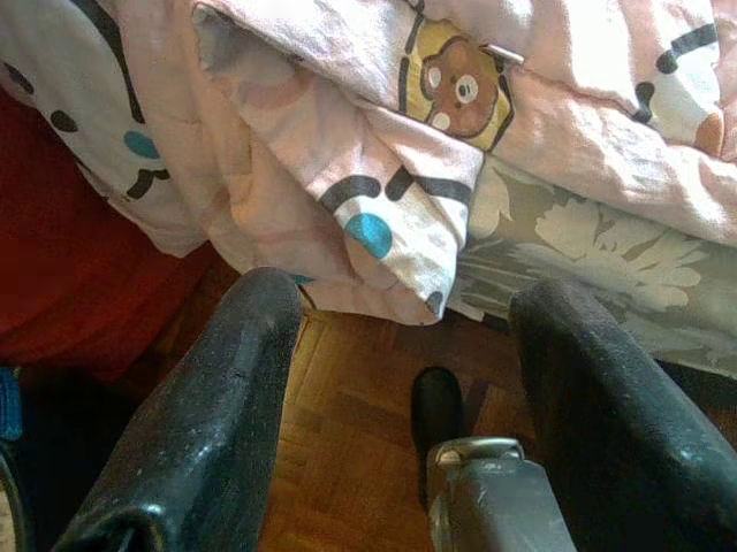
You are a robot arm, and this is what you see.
Operator: Which is closer to the camera if you compare the point at (x=264, y=31) and the point at (x=477, y=176)?
Robot: The point at (x=264, y=31).
Operator: Work out whether the point at (x=668, y=271) or the point at (x=659, y=41) is the more distant one.
Robot: The point at (x=668, y=271).
Operator: camera to the point at (x=564, y=327) distance pls
Give it in mm.
Robot: 78mm.
Operator: What depth does the camera see the point at (x=234, y=351) at, in mm?
Robot: 67mm.
Operator: Estimate how far from the lens the point at (x=385, y=432) is. Give it in mm.
Robot: 655mm.
Operator: How far are the point at (x=385, y=432) and the point at (x=234, y=351) from each other, in mm?
Robot: 628mm.
